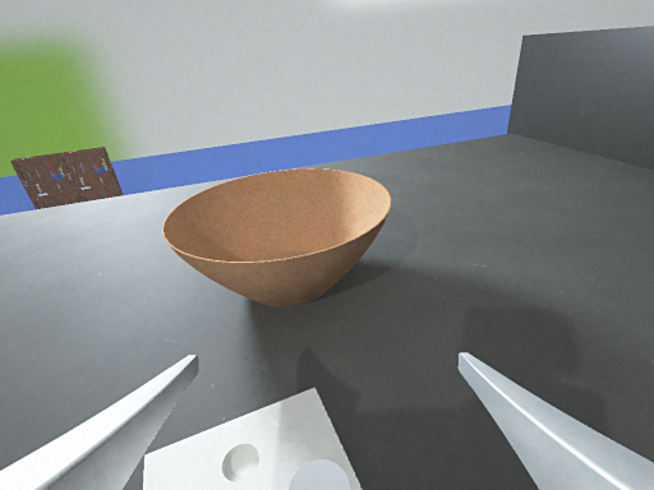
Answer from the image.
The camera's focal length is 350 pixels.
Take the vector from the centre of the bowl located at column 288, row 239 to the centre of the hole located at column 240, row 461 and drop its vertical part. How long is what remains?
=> around 15.8 centimeters
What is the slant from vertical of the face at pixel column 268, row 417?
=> around 90 deg
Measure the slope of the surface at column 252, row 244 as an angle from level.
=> around 51 deg
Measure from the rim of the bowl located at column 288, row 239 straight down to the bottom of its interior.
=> around 6.5 centimeters
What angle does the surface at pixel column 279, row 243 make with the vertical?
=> around 40 deg
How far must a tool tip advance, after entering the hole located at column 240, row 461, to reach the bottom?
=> around 0.5 centimeters
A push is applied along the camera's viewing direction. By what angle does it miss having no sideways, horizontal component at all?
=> around 61 deg
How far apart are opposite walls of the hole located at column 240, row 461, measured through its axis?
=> around 1.7 centimeters
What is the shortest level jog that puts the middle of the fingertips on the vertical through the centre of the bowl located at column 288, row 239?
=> around 15.3 centimeters
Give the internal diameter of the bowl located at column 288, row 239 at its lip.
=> around 16.5 centimeters
